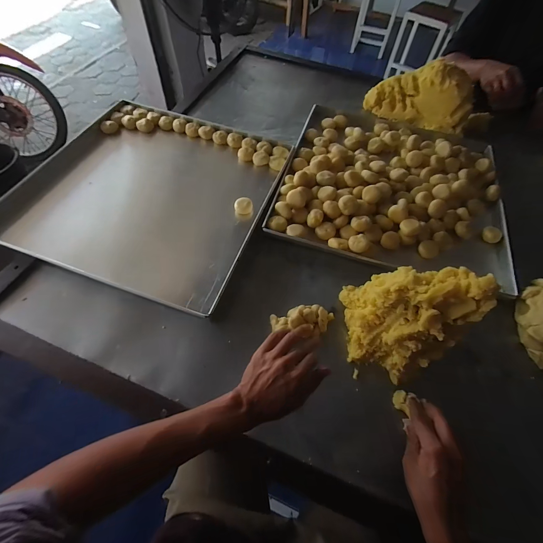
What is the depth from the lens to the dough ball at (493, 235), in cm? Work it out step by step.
Opposite edges: (481, 235), (502, 235)
Real size across the line of sight ~ 4.9 cm
Size in the image = 502 - 481 = 21 px
Focal length ~ 290 px
Distance = focal length * real size / size in the image = 290 * 4.9 / 21 = 67.7 cm
